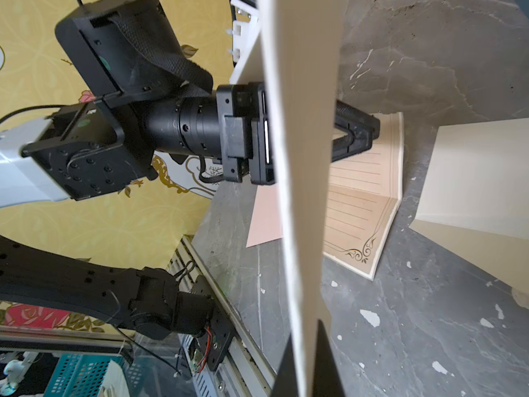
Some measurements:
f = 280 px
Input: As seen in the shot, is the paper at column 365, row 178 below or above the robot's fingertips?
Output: above
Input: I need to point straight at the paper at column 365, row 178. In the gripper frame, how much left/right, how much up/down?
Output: right: 8.2cm and down: 7.8cm
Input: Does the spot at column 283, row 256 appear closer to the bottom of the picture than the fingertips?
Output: no
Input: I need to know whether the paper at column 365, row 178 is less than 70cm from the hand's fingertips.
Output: yes
